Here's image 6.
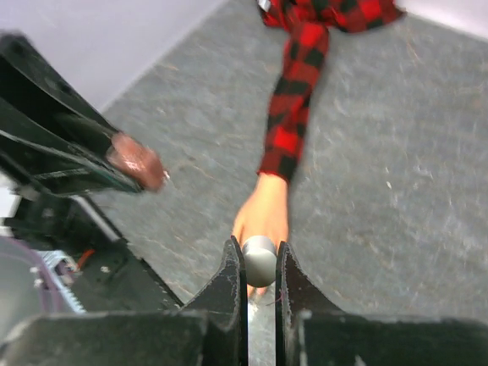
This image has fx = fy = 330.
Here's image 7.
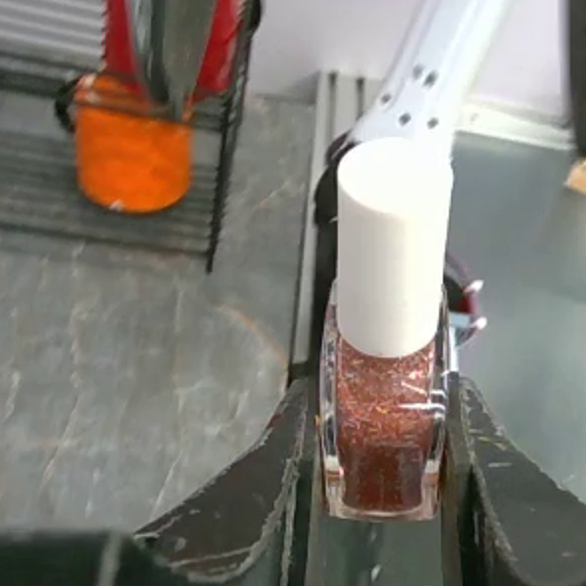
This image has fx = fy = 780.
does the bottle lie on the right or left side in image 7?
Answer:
right
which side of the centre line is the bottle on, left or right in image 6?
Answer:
left
